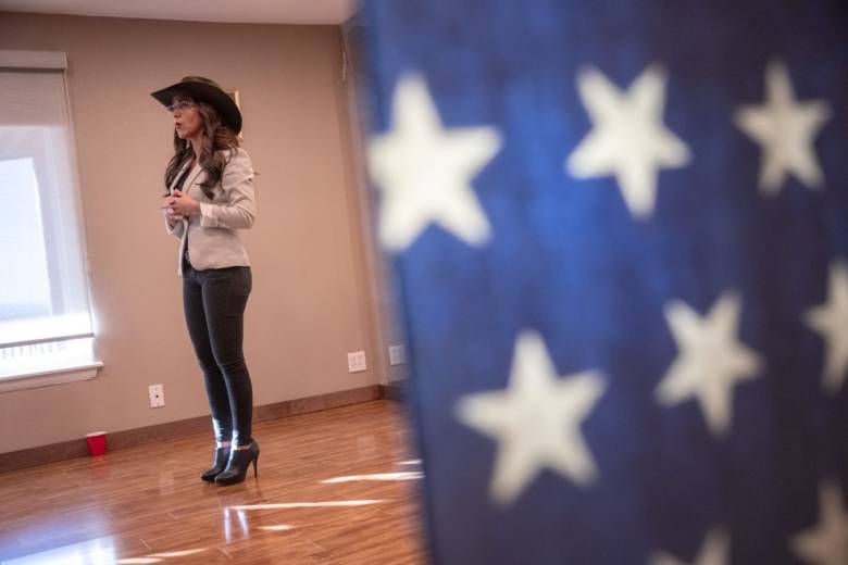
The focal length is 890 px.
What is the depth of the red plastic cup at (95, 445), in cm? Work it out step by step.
Opposite edges: (96, 431), (96, 456)
Physical size ≈ 11.0 cm
Apparent size = 456 - 431 = 25 px
Depth = focal length × physical size / apparent size = 890 × 11.0 / 25 = 391.6 cm
